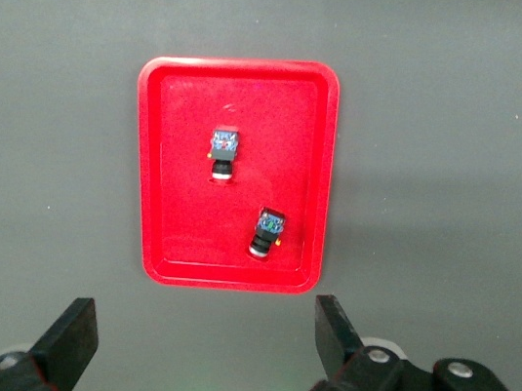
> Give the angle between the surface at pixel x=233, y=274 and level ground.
60°
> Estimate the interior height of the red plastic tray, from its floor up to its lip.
23 millimeters
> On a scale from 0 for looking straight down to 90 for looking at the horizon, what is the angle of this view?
17°
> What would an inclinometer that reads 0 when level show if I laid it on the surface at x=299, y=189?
0°
